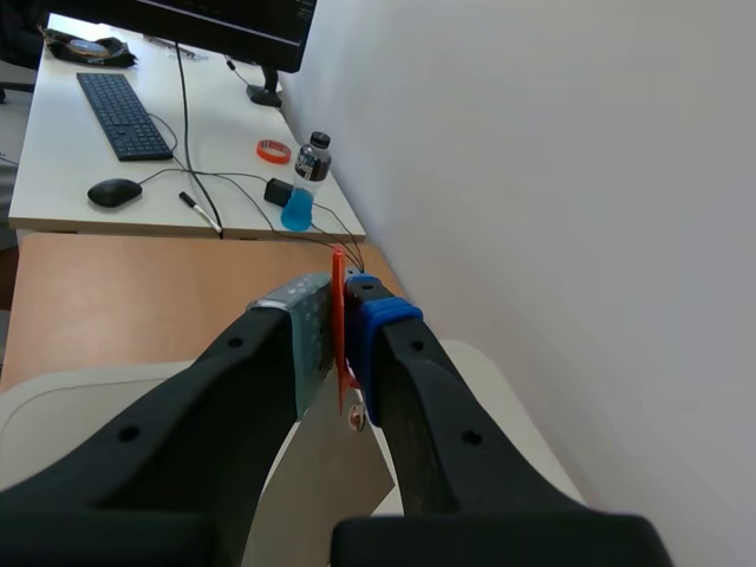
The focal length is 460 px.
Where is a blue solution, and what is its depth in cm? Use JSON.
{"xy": [298, 212], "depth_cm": 102.9}
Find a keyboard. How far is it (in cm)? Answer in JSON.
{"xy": [135, 138], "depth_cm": 104.4}
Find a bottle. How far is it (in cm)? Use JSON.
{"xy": [313, 160], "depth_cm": 93.2}
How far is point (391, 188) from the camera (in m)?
1.07
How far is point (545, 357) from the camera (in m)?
0.71
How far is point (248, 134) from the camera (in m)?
1.28
